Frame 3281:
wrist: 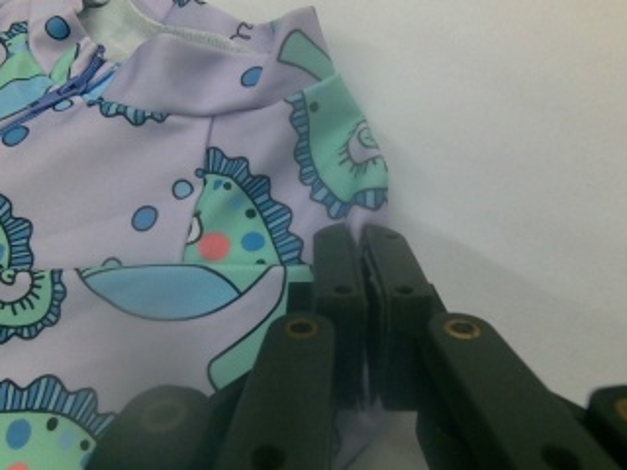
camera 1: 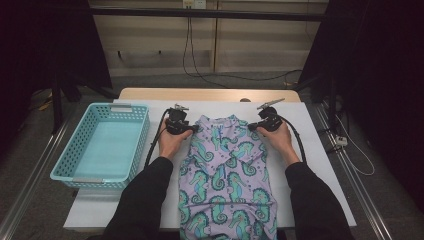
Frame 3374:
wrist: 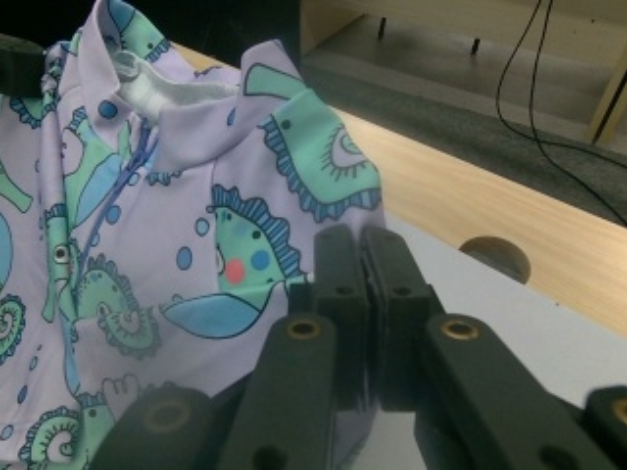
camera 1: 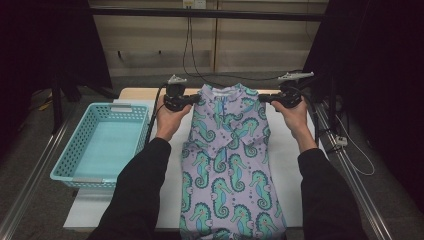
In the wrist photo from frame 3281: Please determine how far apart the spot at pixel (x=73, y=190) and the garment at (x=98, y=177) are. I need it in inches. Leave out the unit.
0.3
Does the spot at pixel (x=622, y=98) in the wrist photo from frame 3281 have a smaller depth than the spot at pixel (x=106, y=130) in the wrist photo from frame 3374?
Yes.
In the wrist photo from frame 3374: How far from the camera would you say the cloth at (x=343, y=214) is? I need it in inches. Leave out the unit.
4.2
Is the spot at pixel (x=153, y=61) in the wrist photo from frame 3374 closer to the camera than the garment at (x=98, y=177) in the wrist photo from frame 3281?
No.
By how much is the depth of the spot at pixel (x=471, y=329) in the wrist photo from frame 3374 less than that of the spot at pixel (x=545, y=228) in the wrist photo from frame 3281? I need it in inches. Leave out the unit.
1.6
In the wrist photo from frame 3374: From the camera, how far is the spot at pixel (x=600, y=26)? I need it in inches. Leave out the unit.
42.4
